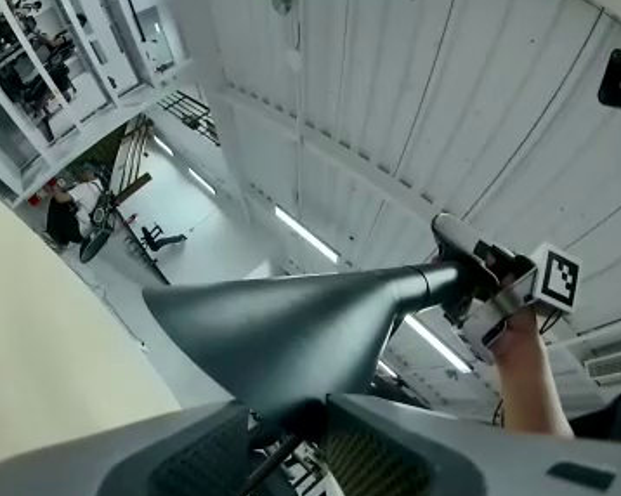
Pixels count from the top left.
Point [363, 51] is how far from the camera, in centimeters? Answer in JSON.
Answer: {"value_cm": 177.4}
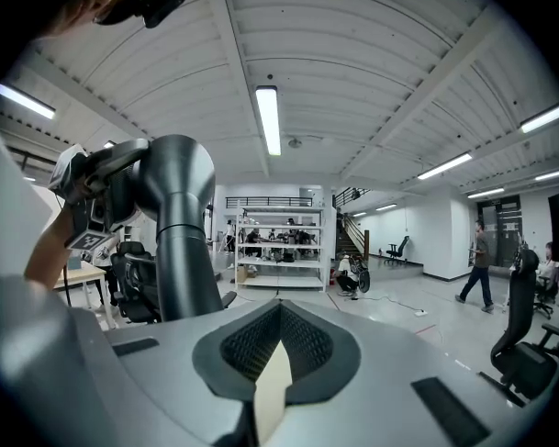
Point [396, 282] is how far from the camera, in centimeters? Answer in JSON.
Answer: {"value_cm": 298.5}
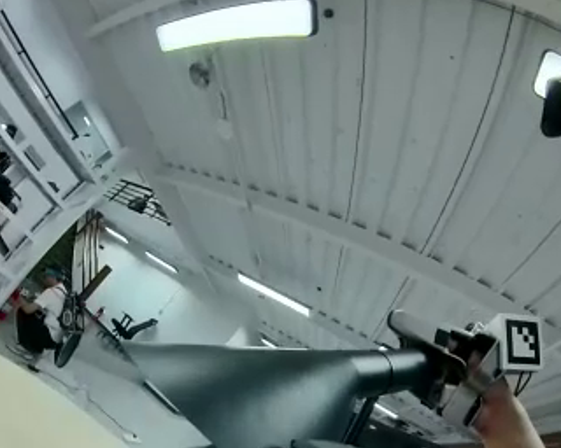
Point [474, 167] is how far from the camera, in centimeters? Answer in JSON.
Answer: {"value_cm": 160.2}
